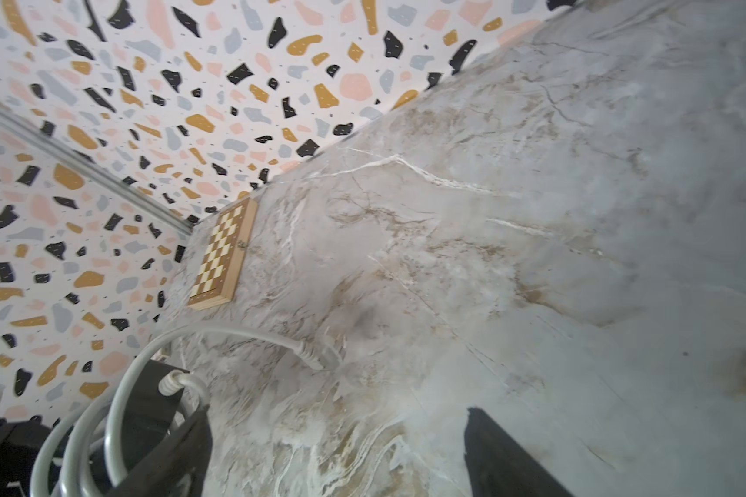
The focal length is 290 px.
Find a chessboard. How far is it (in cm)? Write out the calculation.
Position in the image: (212, 292)
Opposite edges: (207, 308), (244, 198)
Apparent size = √((244 - 207)² + (308 - 198)²) = 116 px
Physical size ≈ 25.1 cm
Distance from the camera = focal length · physical size / apparent size = 290 · 25.1 / 116 = 62.8 cm
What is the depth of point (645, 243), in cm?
24.2
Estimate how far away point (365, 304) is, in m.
0.386
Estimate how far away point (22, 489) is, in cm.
23.8
